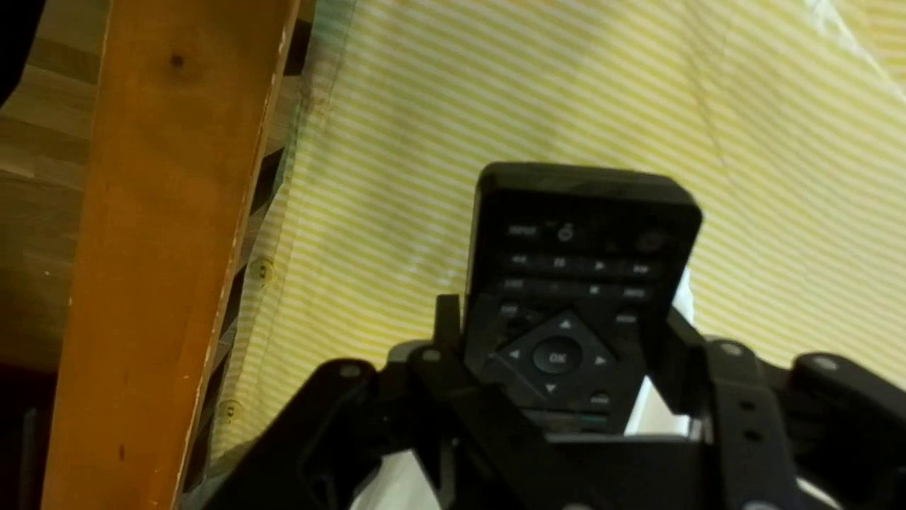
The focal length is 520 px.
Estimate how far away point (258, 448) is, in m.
0.09
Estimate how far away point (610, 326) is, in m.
0.14
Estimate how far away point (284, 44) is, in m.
0.21
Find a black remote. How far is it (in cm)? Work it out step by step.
Position in the image: (586, 231)
Edges: (467, 288), (669, 308)
Size in the image = √((669 − 467)² + (308 − 288)²) = 203 px
Physical size ≈ 5.5 cm
Distance = focal length × physical size ÷ size in the image = 520 × 5.5 ÷ 203 = 14.1 cm
